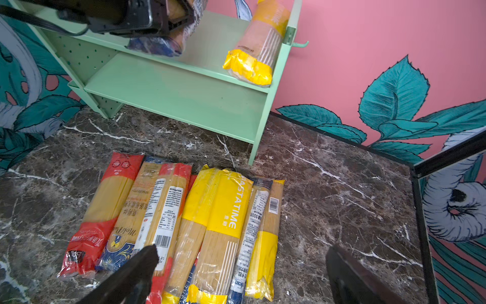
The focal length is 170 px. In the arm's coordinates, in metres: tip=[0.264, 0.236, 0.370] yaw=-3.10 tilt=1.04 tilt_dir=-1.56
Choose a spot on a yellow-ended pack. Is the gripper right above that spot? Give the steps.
Yellow-ended pack: at (259, 44)
Where the gripper would land: (231, 269)
Gap right in the image ≈ 0.036 m
Gap up in the image ≈ 0.288 m
Image right, in the arm's axes = (cos(yaw), sin(yaw)) = (cos(-3.10), sin(-3.10)) = (-0.999, -0.042)
Image up, in the arm's axes = (-sin(yaw), cos(yaw)) = (0.042, -0.999)
Move = gap right × image right + gap up × image up = 0.036 × (-0.999, -0.042) + 0.288 × (0.042, -0.999) = (-0.024, -0.289) m
Target = tip + move = (0.264, 0.236) + (-0.024, -0.289) = (0.240, -0.053) m
Distance to move = √((-0.024)² + (-0.289)²) = 0.290 m
Lined up (within 0.02 m)? 0.290 ≥ 0.02, so no
